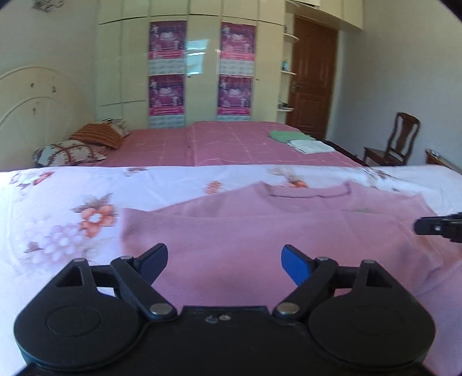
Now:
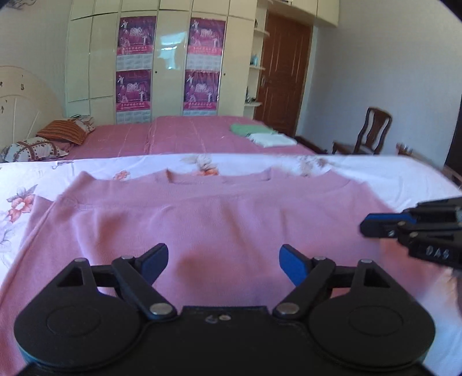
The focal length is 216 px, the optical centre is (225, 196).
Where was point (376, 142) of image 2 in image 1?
[405, 148]
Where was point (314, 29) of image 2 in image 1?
[340, 33]
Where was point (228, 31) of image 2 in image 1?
[259, 36]
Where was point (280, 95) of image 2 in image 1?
[310, 100]
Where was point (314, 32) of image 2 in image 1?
[340, 37]
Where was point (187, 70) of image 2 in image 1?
[220, 75]
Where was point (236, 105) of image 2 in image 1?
[269, 110]
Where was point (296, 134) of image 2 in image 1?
[327, 138]
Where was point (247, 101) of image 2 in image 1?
[279, 106]
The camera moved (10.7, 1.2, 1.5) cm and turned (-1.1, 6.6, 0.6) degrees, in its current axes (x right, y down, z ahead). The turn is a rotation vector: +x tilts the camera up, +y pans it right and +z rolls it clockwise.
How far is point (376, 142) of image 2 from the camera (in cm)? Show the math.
Match in image 1: (405, 148)
Lens distortion: too large to triangulate
Depth ~ 199.2 cm
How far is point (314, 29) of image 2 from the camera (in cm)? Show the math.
Match in image 1: (340, 33)
Lens distortion: too large to triangulate
Depth ~ 237.7 cm
